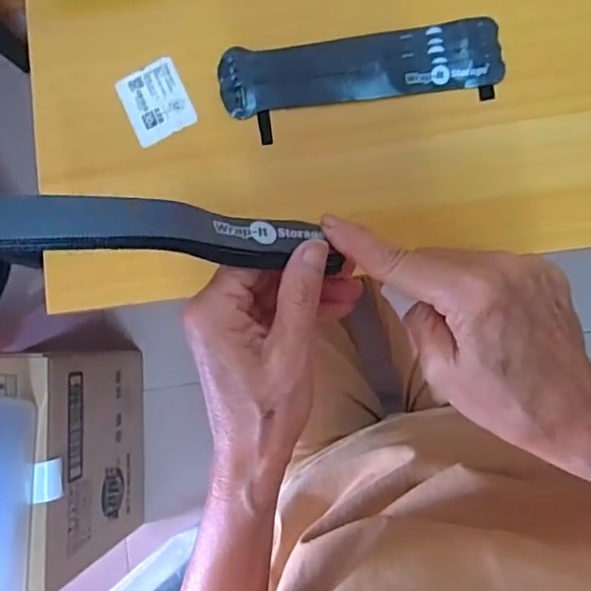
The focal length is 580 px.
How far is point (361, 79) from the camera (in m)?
0.42
